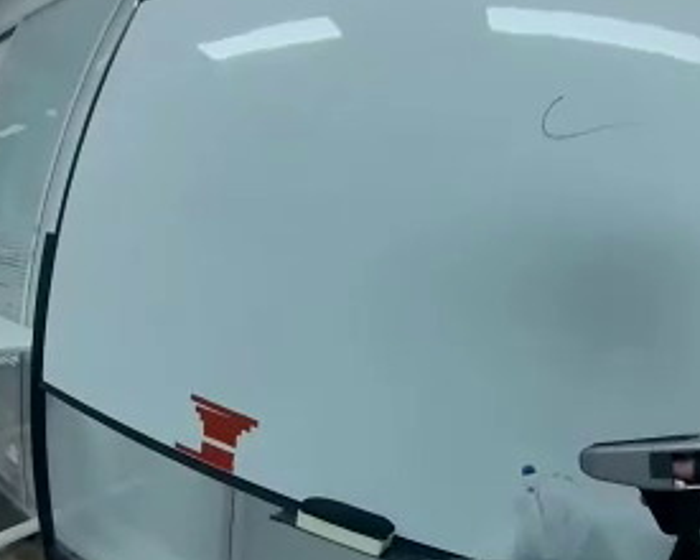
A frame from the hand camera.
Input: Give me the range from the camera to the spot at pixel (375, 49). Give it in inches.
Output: approximately 21.4 in
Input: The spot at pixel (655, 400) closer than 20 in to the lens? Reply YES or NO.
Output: YES
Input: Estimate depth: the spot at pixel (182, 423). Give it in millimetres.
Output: approximately 573 mm
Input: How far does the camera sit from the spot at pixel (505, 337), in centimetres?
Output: approximately 40.5 cm
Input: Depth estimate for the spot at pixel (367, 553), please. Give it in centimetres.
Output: approximately 37.1 cm
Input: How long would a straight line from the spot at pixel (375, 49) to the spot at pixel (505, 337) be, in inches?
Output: approximately 17.4 in
